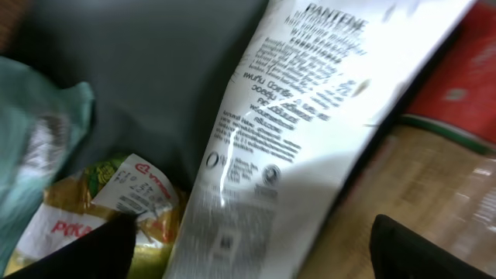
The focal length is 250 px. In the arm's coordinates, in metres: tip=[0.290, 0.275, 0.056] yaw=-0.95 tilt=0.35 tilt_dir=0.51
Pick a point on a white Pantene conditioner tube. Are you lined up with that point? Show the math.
White Pantene conditioner tube: at (338, 53)
Where the gripper would land: (246, 229)
Offset right in the image ~ 0.033 m
Offset up in the image ~ 0.065 m
Image right, in the arm's axes = (cos(yaw), sin(yaw)) = (cos(-0.95), sin(-0.95)) = (0.582, -0.813)
Image up, in the arm's axes = (-sin(yaw), cos(yaw)) = (0.813, 0.582)
Move = offset right * image right + offset up * image up = 0.033 * (0.582, -0.813) + 0.065 * (0.813, 0.582) = (0.072, 0.011) m
New position = tip + move = (0.290, 0.275) + (0.072, 0.011) = (0.362, 0.286) m
Length of the move = sqrt(0.072**2 + 0.011**2) = 0.073 m
Lined up (within 0.02 m)? 0.073 >= 0.02, so no
